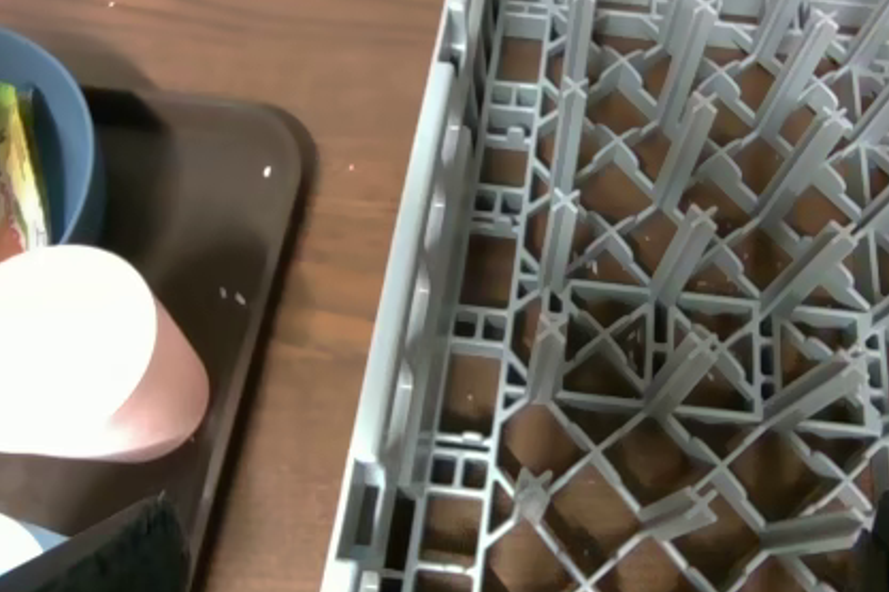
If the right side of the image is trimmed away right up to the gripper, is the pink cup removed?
no

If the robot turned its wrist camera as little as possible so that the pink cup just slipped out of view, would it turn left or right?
right

